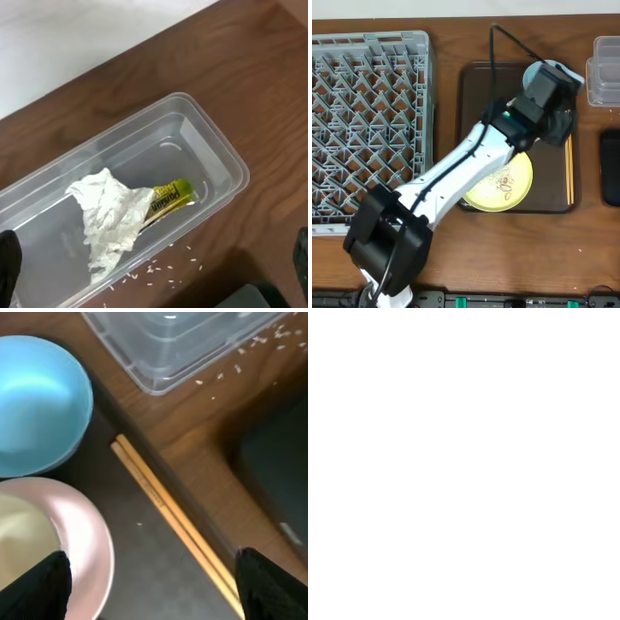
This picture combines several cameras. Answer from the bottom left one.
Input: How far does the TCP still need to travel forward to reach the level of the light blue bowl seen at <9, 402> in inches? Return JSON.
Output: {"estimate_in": 7.2}
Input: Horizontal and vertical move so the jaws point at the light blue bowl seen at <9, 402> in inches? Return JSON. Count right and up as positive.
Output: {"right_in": -5.0, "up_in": 0.5}
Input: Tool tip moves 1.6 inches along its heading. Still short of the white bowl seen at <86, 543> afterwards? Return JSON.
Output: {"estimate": true}
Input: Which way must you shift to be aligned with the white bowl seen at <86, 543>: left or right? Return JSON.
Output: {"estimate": "left"}
